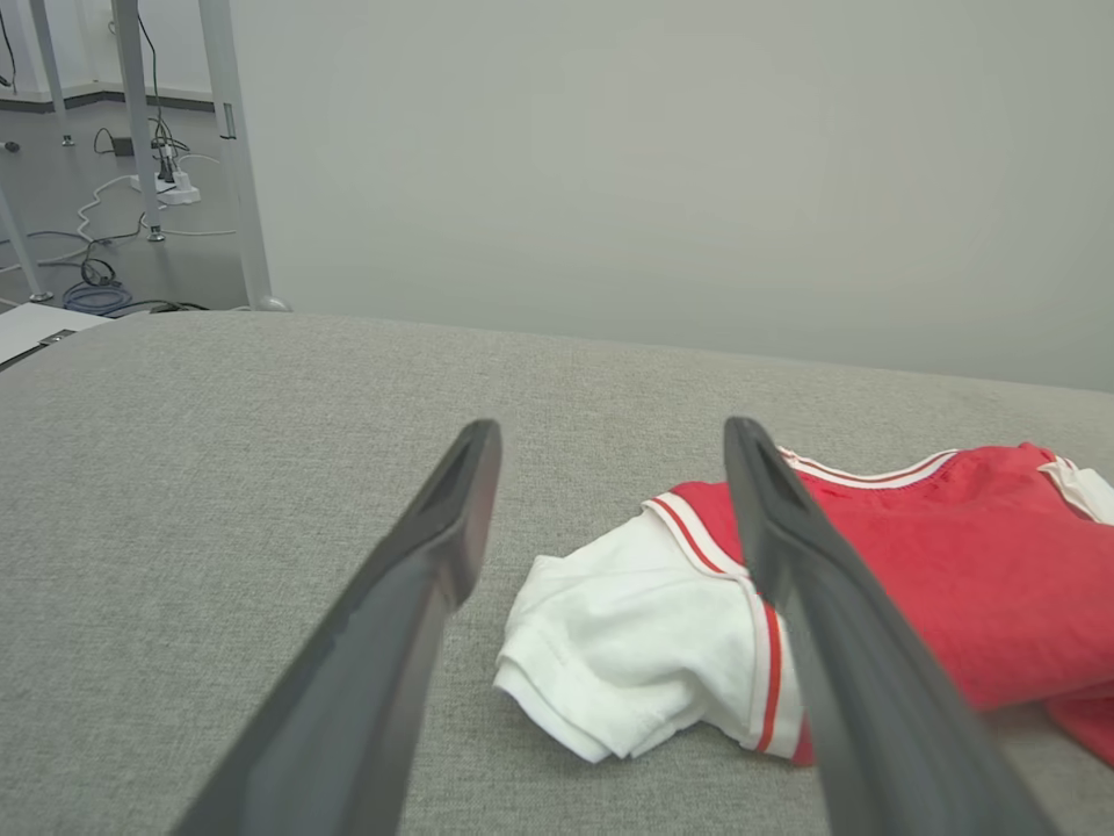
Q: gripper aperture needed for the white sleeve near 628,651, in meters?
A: about 0.083 meters
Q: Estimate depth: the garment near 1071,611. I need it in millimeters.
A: about 192 millimeters
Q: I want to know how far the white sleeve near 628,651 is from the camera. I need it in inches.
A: about 7.5 inches
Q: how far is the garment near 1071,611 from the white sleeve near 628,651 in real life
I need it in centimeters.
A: about 15.6 centimeters
